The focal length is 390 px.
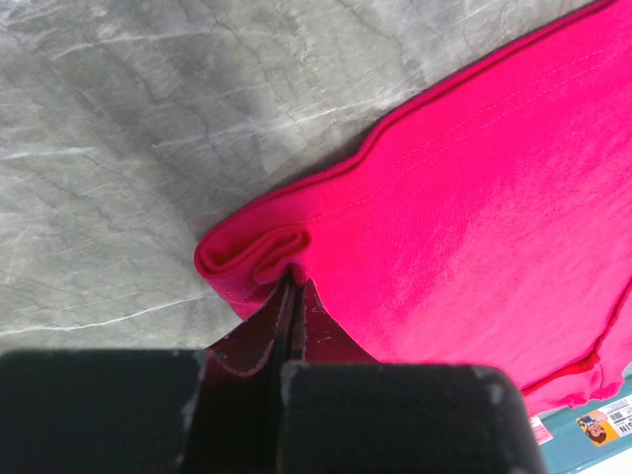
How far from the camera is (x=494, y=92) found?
122 millimetres

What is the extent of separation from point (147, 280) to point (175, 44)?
79 millimetres

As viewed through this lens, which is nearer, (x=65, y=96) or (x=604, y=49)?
(x=65, y=96)

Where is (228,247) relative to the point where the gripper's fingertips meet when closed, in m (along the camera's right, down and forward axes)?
(-0.023, -0.015, -0.019)

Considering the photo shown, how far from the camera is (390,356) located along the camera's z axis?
0.784ft

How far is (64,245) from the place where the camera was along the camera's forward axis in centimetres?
11.1

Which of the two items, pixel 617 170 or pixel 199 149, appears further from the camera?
pixel 617 170

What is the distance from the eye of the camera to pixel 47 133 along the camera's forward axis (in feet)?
0.291

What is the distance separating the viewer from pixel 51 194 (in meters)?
0.099

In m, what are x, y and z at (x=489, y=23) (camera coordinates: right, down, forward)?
(0.049, -0.060, 0.106)

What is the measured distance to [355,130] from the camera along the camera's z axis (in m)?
0.117

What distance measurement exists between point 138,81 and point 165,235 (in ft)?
0.159

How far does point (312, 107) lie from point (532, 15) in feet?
0.225

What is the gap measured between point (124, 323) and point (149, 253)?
0.037 metres

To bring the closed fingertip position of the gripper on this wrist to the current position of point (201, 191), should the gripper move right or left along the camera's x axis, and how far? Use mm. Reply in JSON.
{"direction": "left", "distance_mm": 27}

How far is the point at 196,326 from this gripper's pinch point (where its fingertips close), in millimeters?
47

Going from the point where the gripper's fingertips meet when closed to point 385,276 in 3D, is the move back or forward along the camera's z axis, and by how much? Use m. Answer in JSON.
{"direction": "forward", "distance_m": 0.026}

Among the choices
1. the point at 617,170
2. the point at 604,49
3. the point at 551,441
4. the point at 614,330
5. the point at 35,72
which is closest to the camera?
the point at 35,72

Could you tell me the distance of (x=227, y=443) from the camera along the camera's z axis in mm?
47

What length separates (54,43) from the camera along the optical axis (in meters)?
0.077

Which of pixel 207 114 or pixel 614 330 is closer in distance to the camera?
pixel 207 114

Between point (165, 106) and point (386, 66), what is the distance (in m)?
0.059

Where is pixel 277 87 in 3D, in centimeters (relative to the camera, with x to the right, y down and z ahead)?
(-0.9, -3.9, 9.9)

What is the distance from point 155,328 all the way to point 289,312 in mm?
72

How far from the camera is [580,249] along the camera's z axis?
22.8 centimetres

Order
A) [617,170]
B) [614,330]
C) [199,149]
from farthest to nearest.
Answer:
[614,330] > [617,170] > [199,149]

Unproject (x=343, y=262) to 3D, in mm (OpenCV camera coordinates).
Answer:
(12, 9, 157)
